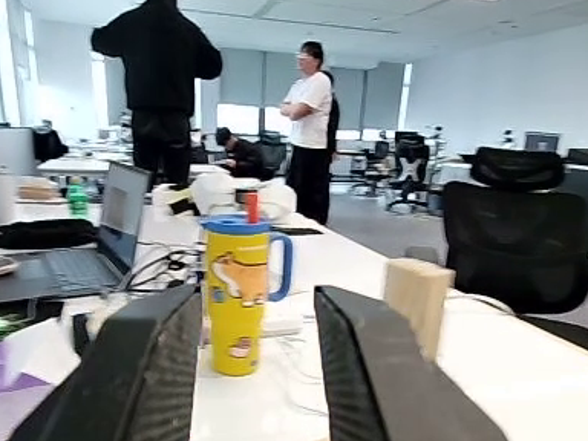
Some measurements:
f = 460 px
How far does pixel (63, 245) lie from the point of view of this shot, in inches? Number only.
36.0
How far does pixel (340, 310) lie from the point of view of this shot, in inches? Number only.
3.1
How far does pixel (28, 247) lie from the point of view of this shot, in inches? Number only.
35.1
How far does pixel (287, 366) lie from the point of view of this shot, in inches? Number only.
21.3
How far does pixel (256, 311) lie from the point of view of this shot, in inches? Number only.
20.1
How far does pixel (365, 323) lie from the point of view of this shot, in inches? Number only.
2.9
